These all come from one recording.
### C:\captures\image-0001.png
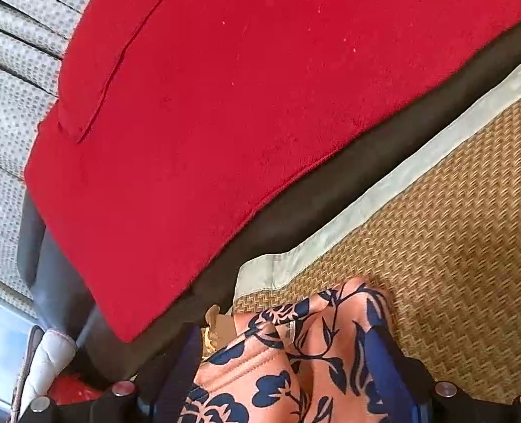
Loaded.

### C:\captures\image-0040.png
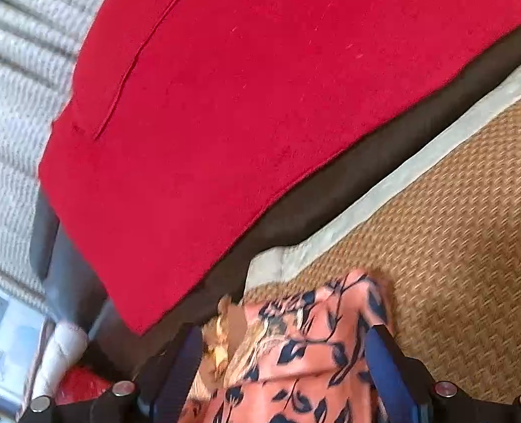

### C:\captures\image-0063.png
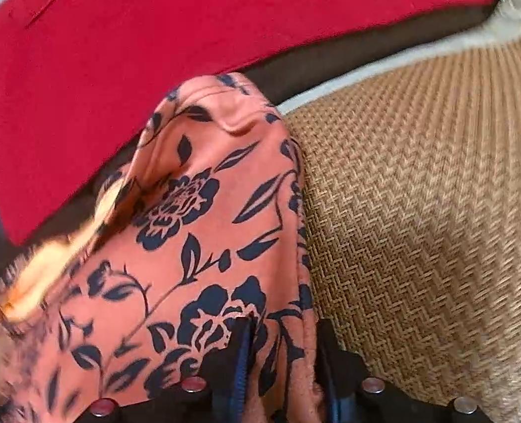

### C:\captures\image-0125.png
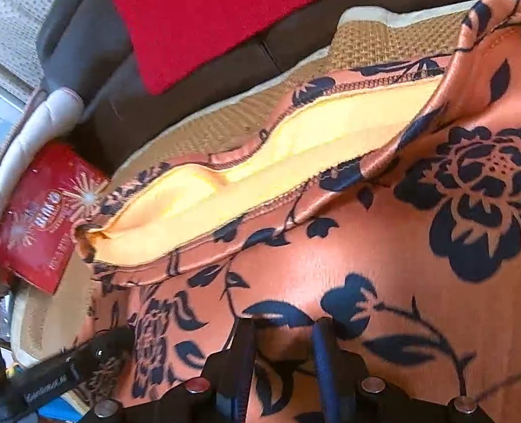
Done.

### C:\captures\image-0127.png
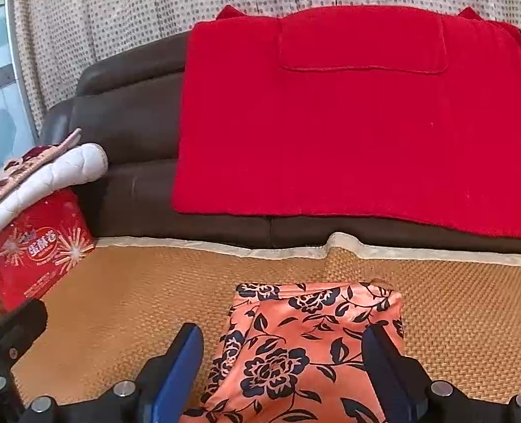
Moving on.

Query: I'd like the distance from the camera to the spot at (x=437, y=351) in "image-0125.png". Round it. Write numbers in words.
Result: Eight centimetres
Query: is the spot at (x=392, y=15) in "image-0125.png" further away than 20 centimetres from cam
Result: Yes
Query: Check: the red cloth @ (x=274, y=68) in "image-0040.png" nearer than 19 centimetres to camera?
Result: No
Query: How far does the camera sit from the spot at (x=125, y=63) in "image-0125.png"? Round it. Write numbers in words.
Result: Fifty-two centimetres
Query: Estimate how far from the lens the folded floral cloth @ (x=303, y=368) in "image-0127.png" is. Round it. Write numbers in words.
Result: Thirty centimetres
